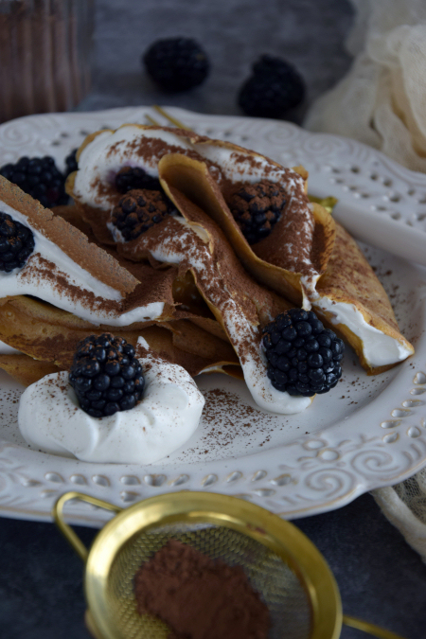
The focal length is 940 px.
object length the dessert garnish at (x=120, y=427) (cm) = 5.0
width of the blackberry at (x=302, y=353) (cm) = 2.2
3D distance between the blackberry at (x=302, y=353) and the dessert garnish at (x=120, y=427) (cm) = 5.6
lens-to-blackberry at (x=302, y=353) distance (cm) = 26.6
